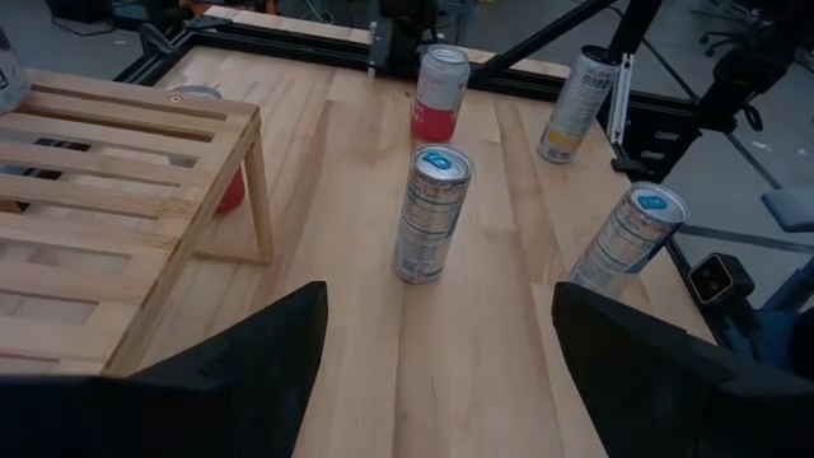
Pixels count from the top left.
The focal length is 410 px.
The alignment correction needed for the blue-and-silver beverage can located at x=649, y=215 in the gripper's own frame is 19.0 cm right and 4.8 cm down.
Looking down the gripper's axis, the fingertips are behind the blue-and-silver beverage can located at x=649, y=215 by 23.2 cm.
